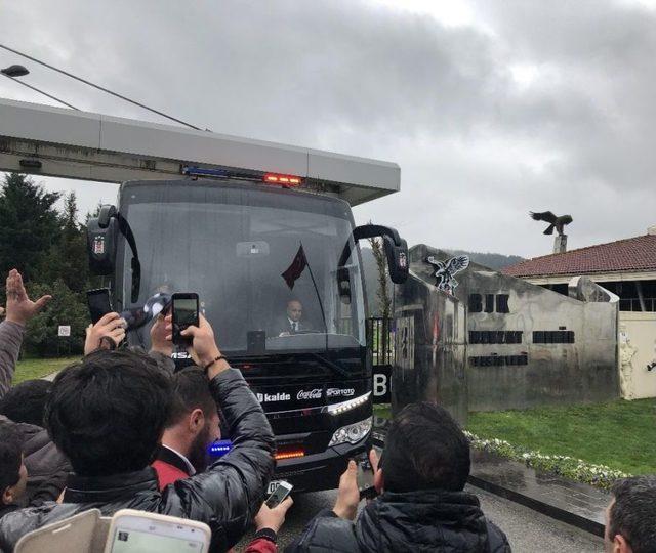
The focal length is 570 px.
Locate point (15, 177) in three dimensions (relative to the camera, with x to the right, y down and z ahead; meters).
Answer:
(-22.19, -7.03, 40.81)

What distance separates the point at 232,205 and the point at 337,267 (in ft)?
3.48

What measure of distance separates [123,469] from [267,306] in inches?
125

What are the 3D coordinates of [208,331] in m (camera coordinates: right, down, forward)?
(-0.37, 0.17, 1.79)

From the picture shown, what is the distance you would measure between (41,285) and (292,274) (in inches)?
1246

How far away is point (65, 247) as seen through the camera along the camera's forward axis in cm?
3641

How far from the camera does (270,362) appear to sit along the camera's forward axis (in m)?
4.39

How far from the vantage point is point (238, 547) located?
4.80 metres

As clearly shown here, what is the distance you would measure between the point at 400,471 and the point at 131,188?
3.66 metres

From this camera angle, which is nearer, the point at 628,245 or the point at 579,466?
the point at 579,466

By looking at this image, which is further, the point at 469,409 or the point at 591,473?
the point at 469,409

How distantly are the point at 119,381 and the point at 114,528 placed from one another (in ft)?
1.26

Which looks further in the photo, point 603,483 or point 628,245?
point 628,245

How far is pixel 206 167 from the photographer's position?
504cm

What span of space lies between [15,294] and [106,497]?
1850 millimetres

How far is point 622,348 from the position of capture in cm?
1272

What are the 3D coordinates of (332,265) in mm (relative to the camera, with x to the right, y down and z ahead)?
(40, -94, 5031)

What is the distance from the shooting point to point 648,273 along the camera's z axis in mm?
21641

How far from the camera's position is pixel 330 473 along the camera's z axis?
4586mm

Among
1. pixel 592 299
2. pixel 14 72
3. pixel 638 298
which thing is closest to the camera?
pixel 14 72

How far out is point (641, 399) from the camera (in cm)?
1263

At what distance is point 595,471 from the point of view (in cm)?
668

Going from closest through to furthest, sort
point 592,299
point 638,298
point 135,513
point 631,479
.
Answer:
point 135,513 < point 631,479 < point 592,299 < point 638,298
